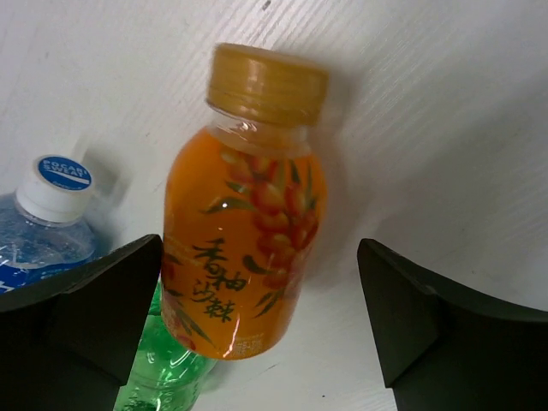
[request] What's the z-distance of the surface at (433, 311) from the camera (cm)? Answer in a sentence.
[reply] The range from the camera to the surface at (433, 311) is 8.1 cm.
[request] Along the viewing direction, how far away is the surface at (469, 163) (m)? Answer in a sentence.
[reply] The range from the camera to the surface at (469, 163) is 0.137 m.
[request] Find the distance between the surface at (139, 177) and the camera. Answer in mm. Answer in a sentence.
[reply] The camera is separated from the surface at (139, 177) by 187 mm.
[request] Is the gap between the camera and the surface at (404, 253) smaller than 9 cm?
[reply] no
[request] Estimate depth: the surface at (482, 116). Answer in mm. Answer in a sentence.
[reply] Along the camera's viewing axis, the surface at (482, 116) is 129 mm out.
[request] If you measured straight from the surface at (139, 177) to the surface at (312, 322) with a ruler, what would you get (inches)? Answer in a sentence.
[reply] The distance of the surface at (139, 177) from the surface at (312, 322) is about 5.1 in.
